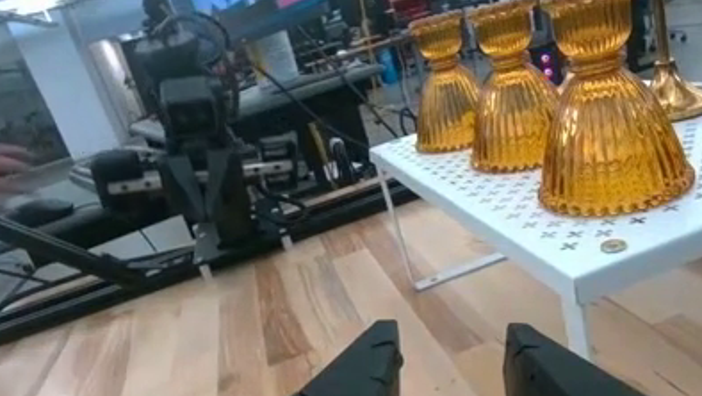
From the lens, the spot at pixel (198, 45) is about 58.2 cm away.
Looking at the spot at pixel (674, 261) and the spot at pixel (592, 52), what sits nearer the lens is the spot at pixel (674, 261).
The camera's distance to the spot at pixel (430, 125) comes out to 42.4 cm.
